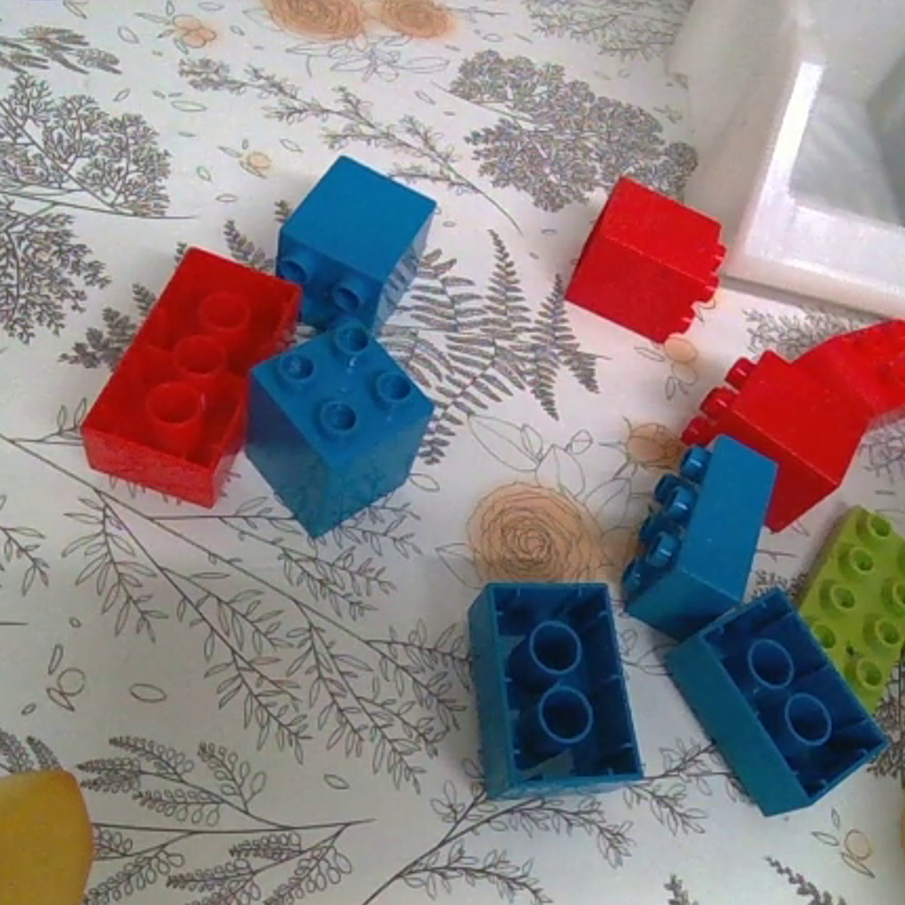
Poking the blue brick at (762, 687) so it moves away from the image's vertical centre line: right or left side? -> Left.
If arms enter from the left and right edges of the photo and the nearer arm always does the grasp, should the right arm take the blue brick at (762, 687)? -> Yes.
